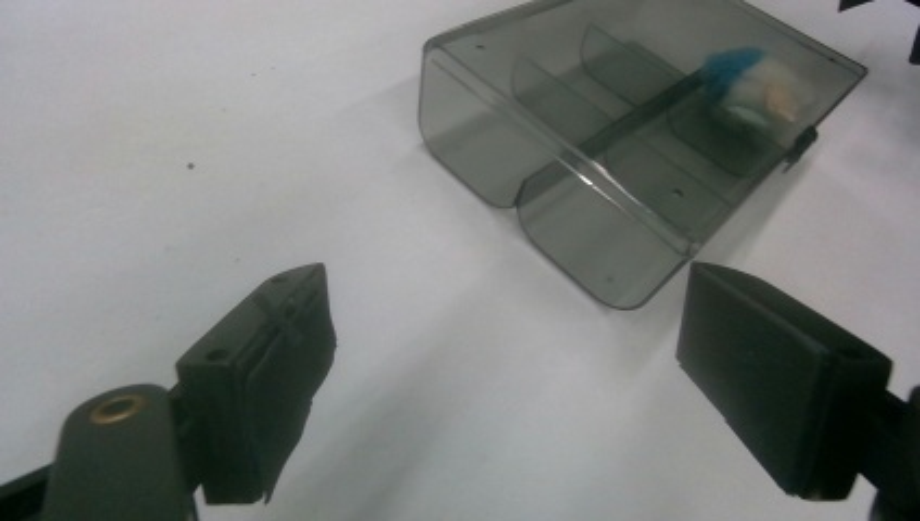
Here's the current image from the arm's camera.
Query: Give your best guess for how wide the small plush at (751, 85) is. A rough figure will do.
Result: 3 centimeters or so.
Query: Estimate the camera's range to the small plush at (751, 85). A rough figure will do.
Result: 21 centimeters.
